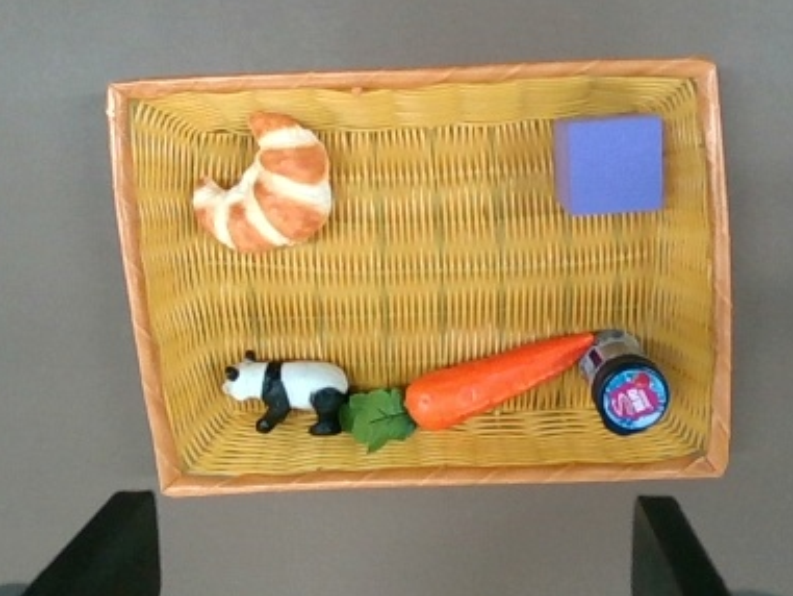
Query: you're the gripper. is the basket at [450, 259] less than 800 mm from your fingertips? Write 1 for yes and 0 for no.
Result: 1
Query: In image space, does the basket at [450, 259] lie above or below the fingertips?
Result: above
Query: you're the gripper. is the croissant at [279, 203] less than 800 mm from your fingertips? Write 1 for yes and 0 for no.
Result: 1
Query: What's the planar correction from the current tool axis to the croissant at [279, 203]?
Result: left by 101 mm; up by 52 mm
